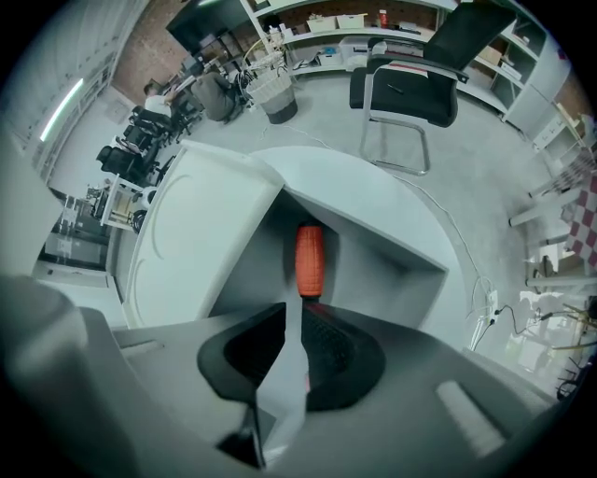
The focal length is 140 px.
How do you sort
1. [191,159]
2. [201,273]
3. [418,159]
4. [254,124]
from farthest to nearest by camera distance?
1. [254,124]
2. [418,159]
3. [191,159]
4. [201,273]

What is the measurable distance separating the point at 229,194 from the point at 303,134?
4.039 ft

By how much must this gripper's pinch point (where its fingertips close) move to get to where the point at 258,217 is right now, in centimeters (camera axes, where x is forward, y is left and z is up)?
(0.1, 2.2, 6.6)

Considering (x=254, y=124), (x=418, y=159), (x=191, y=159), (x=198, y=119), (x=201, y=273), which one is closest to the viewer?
(x=201, y=273)

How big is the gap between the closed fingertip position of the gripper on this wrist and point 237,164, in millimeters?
122

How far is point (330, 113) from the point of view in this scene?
1.024 metres

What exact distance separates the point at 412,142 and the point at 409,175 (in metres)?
0.321

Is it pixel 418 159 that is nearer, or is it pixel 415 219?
pixel 415 219

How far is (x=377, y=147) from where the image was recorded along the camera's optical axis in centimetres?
83.3

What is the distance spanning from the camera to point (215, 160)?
118 millimetres

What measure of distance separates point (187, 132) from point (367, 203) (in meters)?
3.463

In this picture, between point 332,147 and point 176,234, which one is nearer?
point 176,234

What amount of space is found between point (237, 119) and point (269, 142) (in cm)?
85.8

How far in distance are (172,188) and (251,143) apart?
1.417m

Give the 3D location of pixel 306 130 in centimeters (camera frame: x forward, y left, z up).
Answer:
(104.7, -9.2, 88.6)

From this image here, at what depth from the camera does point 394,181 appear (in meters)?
0.120

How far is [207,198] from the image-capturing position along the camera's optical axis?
0.114m

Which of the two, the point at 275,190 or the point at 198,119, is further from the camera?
the point at 198,119

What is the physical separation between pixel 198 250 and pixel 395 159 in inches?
44.78

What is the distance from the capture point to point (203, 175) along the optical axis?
119mm

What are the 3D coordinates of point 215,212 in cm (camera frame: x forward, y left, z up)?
(11.2, 6.9, 1.9)

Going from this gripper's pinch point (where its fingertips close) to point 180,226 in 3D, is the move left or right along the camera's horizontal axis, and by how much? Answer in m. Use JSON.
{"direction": "left", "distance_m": 0.106}

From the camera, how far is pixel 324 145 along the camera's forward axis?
0.956 metres

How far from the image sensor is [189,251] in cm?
11.1

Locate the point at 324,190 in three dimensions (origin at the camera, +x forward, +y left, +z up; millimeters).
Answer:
(126, -26, 40)

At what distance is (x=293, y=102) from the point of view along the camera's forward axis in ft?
3.435
